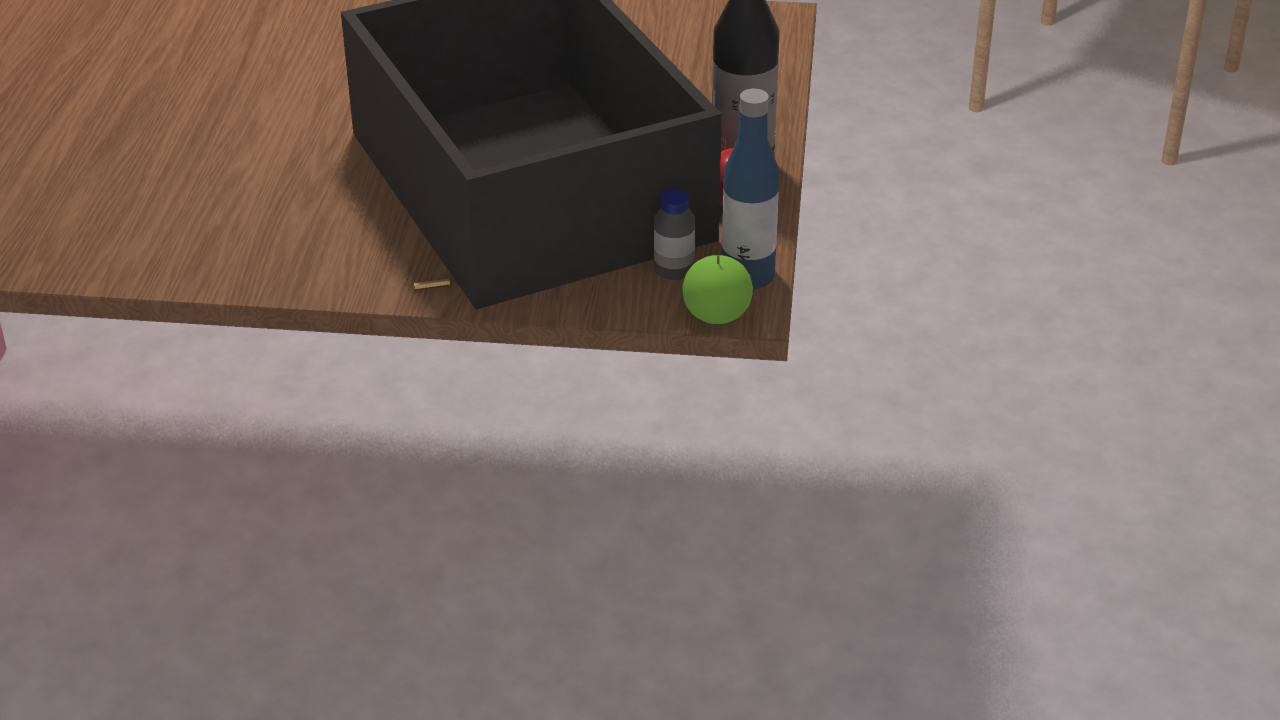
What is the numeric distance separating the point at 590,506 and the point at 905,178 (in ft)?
3.419

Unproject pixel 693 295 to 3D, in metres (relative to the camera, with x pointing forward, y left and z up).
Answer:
(2.259, -0.057, 0.069)

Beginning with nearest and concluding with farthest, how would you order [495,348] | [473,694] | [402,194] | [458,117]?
1. [402,194]
2. [458,117]
3. [473,694]
4. [495,348]

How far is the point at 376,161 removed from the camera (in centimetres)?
253.3

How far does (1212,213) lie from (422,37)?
175.3 cm

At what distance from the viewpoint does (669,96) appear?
2.398 metres

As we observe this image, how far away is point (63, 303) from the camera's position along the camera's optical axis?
2.346 m

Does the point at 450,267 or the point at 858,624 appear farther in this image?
the point at 858,624

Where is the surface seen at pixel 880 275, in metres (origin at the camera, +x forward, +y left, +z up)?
(3.599, -0.410, 0.144)

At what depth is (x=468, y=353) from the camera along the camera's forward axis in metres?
3.434

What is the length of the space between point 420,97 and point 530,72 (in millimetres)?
147

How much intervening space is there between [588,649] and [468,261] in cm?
81.1

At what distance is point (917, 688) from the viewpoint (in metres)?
2.854

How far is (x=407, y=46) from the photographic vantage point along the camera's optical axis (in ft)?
8.354

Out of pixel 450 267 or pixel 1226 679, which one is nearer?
pixel 450 267

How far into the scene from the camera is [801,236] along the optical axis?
369.1cm

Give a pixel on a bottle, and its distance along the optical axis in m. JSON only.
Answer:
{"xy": [751, 193], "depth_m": 2.265}

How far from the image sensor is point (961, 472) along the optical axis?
3200 mm
